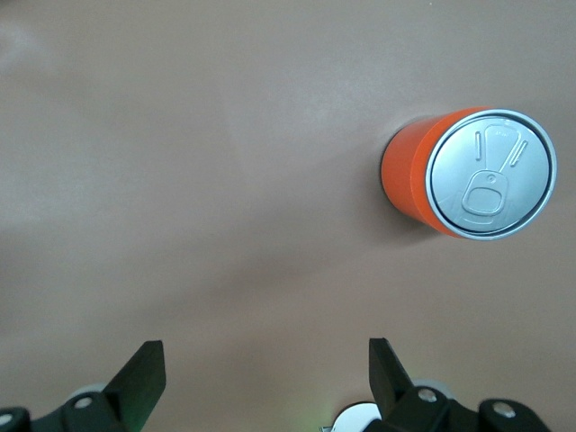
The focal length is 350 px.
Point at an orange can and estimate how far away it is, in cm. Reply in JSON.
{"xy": [471, 171], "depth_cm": 43.3}
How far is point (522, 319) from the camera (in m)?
0.684
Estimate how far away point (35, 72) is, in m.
0.617
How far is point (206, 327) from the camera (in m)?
0.706
